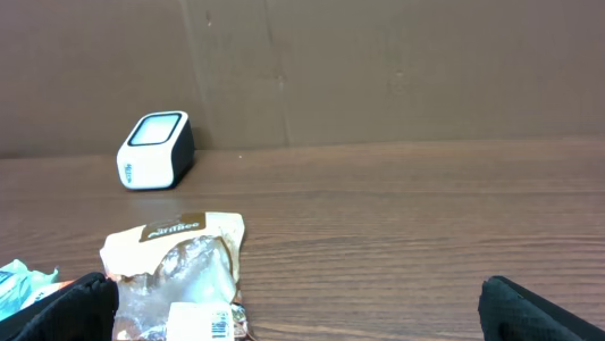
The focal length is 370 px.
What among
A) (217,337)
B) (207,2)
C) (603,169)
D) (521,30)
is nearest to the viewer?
(217,337)

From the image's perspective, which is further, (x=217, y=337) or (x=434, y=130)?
(x=434, y=130)

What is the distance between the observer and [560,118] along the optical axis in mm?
547

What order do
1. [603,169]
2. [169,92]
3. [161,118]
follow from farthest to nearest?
[169,92] > [161,118] > [603,169]

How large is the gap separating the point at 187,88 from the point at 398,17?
14.65 inches

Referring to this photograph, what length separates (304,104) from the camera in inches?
24.28

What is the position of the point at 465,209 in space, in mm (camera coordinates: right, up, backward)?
(189, -45, -424)

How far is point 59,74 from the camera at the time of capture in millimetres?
692

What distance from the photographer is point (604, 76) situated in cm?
50.9

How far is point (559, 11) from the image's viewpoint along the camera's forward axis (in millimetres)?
483

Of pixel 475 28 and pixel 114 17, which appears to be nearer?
pixel 475 28

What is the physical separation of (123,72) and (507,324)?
71.9 centimetres

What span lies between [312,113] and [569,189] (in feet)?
1.228

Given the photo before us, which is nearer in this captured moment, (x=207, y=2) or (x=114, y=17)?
(x=207, y=2)

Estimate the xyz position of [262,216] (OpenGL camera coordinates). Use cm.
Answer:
(-5.0, -5.8, -46.8)

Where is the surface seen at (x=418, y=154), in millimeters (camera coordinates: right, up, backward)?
(178, 26, -564)

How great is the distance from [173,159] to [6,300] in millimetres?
262

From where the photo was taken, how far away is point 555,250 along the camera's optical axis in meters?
0.348

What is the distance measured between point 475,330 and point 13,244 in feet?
1.799

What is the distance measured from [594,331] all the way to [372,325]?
256mm

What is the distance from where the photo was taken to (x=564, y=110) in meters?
0.541

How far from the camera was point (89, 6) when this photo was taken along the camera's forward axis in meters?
0.615

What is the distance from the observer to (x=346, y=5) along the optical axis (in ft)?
1.747
